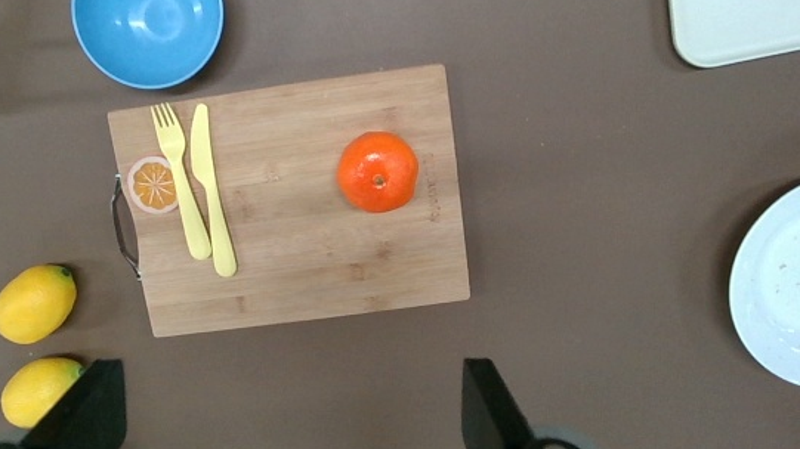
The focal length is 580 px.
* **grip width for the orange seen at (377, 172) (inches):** 2.8
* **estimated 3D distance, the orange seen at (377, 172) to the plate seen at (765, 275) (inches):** 16.1
